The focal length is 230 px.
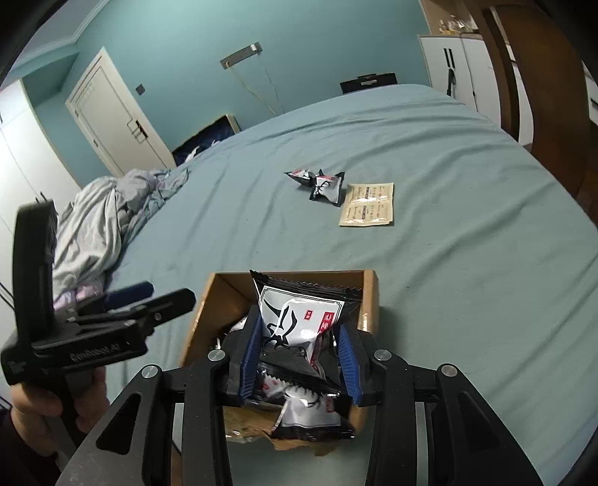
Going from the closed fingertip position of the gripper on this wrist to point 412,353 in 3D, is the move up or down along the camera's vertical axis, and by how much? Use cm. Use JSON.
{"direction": "down", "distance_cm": 5.9}

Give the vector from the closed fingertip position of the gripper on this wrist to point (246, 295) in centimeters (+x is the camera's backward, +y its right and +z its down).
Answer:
(-15.0, -6.6, 1.7)

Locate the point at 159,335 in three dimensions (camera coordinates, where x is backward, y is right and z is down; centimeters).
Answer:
(-32.1, -23.7, 14.1)

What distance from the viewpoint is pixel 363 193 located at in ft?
1.144

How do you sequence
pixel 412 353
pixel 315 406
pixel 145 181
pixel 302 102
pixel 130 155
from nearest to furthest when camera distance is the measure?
pixel 315 406 → pixel 412 353 → pixel 145 181 → pixel 302 102 → pixel 130 155

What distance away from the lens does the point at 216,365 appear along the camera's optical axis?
70 millimetres

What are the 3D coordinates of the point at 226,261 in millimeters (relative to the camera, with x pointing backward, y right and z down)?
(-373, -121, 14)

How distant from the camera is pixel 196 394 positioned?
0.055 meters

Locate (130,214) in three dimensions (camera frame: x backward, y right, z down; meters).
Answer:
(-0.662, -0.609, -0.140)

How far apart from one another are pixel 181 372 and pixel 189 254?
40.5cm

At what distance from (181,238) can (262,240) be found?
0.244m

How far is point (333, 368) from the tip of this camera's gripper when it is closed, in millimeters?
38

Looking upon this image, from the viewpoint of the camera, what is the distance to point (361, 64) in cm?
122.3

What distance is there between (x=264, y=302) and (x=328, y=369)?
4.9 centimetres

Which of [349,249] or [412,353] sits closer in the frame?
[412,353]

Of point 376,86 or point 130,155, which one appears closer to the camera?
point 376,86

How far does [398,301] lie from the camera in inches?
8.81

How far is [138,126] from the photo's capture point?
5.176ft

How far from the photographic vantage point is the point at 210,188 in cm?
60.7

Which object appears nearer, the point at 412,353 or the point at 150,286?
the point at 412,353

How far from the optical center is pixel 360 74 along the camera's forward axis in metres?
1.291

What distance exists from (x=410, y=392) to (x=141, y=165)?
8.875 ft

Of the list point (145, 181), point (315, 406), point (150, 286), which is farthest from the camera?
point (145, 181)

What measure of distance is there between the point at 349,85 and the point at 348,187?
1458 mm

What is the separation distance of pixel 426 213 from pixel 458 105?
0.502m

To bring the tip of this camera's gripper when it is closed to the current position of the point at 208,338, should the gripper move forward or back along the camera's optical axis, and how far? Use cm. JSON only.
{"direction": "forward", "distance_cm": 9.7}

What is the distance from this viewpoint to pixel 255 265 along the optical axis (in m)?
0.341
